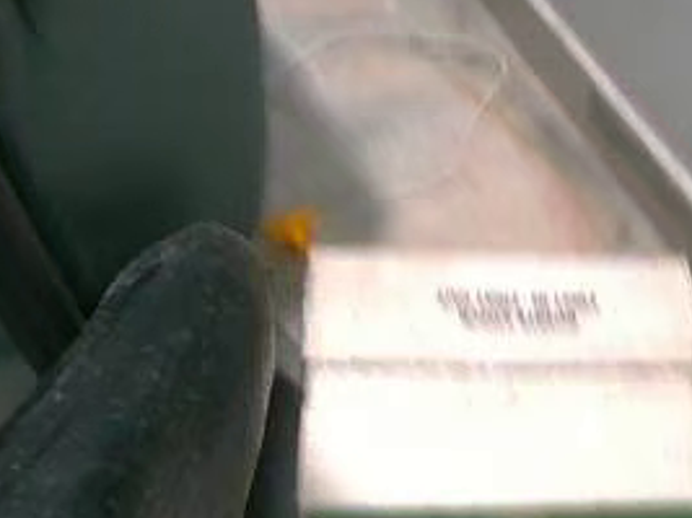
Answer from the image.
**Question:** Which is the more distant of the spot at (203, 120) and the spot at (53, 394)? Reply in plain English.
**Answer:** The spot at (203, 120) sits farther back.

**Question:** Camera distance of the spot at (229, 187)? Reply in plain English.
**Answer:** Maybe 88.0 centimeters.

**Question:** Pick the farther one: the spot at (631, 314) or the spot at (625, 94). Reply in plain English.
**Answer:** Looks like the spot at (625, 94).

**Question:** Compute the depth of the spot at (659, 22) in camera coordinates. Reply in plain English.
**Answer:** It's 86.5 centimeters away.

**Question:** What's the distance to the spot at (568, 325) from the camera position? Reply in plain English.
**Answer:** Roughly 73.3 centimeters.

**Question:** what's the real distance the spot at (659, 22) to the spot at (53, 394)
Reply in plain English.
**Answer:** Roughly 86.4 centimeters in a straight line.

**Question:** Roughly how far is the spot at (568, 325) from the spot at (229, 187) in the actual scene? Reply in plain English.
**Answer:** It's about 30.6 centimeters.

